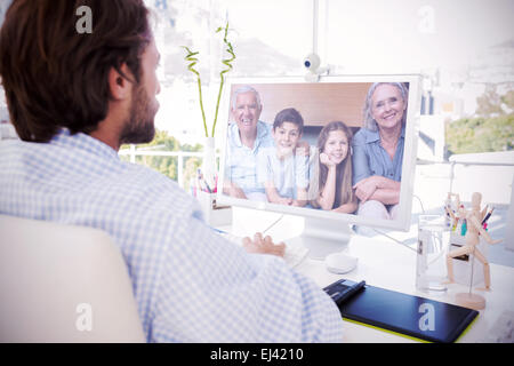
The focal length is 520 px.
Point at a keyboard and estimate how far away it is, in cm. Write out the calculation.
Position in the image: (288, 256)
Edges: (216, 230), (305, 256)
Size in the image = √((305 − 216)² + (256 − 230)²) = 93 px
True size ≈ 22.0 cm
Distance = focal length × true size ÷ size in the image = 520 × 22.0 ÷ 93 = 123.0 cm
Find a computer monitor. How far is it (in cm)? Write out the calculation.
Position in the image: (322, 152)
Edges: (224, 143), (414, 159)
Size in the image = √((414 − 224)² + (159 − 143)²) = 191 px
True size ≈ 46.0 cm
Distance = focal length × true size ÷ size in the image = 520 × 46.0 ÷ 191 = 125.2 cm
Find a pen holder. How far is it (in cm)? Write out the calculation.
Position in the image: (467, 262)
Edges: (458, 233), (472, 285)
Size in the image = √((472 − 458)² + (285 − 233)²) = 54 px
True size ≈ 11.3 cm
Distance = focal length × true size ÷ size in the image = 520 × 11.3 ÷ 54 = 108.8 cm
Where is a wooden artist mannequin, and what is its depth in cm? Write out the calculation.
Position in the image: (471, 236)
Edges: (473, 193), (480, 288)
Size in the image = √((480 − 473)² + (288 − 193)²) = 95 px
True size ≈ 19.4 cm
Distance = focal length × true size ÷ size in the image = 520 × 19.4 ÷ 95 = 106.2 cm
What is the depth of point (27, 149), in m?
0.832
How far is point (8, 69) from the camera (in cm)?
90.0
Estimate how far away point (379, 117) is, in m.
1.176
